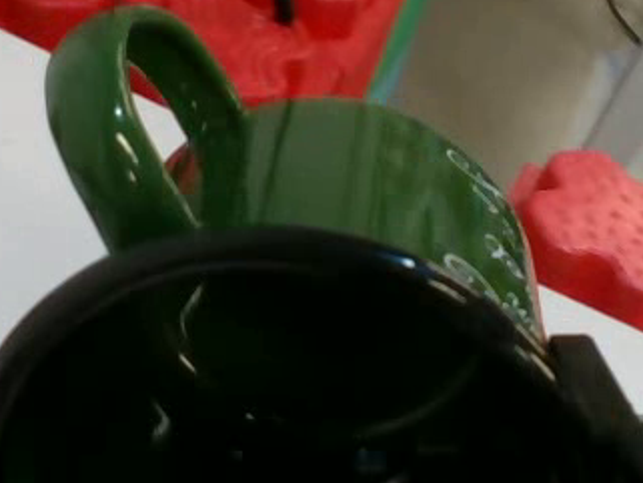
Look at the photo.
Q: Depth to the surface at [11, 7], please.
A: Maybe 86.5 centimeters.
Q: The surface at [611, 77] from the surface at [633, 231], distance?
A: Approximately 119.5 centimeters.
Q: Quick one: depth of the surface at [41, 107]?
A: It's roughly 68.2 centimeters from the lens.
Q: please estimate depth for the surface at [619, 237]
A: Estimated at 80.4 centimeters.
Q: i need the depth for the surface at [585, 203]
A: Depth: 81.8 centimeters.
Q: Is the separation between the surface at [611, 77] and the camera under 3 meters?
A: Yes.
